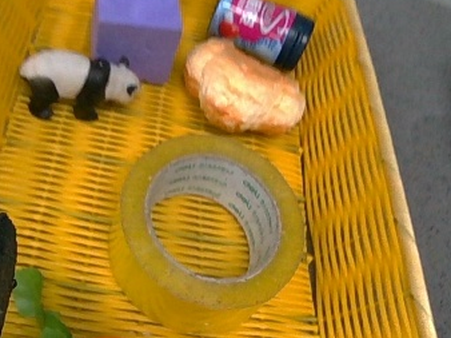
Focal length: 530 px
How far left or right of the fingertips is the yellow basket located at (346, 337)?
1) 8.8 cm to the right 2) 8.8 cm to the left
1)
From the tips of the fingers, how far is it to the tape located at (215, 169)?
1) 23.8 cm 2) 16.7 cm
1)
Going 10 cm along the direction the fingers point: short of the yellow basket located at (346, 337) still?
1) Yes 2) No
1)
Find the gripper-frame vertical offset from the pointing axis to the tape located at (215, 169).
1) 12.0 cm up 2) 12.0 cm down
2)
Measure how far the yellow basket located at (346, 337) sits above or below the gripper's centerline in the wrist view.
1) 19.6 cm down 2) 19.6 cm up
1)
